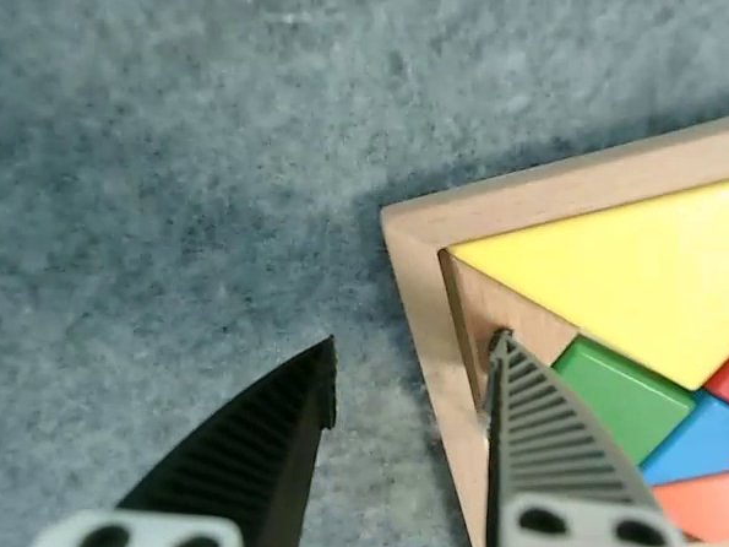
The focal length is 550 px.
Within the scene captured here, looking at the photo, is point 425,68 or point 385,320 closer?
point 425,68

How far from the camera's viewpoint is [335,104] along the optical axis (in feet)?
0.372

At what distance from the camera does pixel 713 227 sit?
0.109 metres

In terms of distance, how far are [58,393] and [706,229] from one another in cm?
15.7

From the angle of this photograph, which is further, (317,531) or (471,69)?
(317,531)

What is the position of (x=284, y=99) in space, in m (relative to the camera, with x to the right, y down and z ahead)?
(-0.016, -0.035, 0.114)

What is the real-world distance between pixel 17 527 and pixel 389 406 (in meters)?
0.122

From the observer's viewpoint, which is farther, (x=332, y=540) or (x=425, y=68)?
(x=332, y=540)

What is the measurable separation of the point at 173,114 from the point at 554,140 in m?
0.079

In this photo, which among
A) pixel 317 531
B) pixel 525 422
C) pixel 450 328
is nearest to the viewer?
pixel 525 422

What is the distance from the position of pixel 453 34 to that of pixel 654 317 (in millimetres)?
72

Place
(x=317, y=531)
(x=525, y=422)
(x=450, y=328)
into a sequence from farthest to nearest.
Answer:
1. (x=317, y=531)
2. (x=450, y=328)
3. (x=525, y=422)

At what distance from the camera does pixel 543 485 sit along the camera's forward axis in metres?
0.081

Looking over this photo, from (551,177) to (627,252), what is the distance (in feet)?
0.074

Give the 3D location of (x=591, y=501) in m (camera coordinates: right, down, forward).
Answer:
(0.031, 0.031, 0.077)

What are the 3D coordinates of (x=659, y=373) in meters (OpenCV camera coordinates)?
(0.066, 0.022, 0.125)

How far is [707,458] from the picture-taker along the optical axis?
5.21 inches

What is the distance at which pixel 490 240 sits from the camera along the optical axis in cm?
11.4

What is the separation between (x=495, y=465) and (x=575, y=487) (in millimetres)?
13

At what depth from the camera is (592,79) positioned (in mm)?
109

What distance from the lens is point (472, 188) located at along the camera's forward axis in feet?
0.374

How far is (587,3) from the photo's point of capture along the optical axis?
0.104 metres

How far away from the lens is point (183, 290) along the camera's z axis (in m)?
0.131
